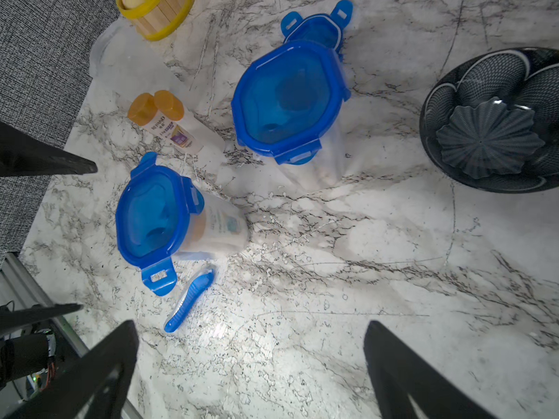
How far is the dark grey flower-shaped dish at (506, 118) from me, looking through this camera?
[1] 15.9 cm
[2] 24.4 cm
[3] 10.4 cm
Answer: [2] 24.4 cm
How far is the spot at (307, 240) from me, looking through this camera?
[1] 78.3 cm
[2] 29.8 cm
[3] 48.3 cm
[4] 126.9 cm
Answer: [2] 29.8 cm
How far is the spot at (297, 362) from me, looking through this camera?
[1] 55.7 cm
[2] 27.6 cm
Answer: [2] 27.6 cm
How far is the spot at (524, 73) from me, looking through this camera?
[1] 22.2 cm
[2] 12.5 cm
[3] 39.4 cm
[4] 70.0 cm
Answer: [1] 22.2 cm
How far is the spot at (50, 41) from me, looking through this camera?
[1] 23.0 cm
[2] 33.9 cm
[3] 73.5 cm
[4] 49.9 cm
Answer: [4] 49.9 cm
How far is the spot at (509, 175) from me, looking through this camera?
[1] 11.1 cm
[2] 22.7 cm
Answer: [2] 22.7 cm
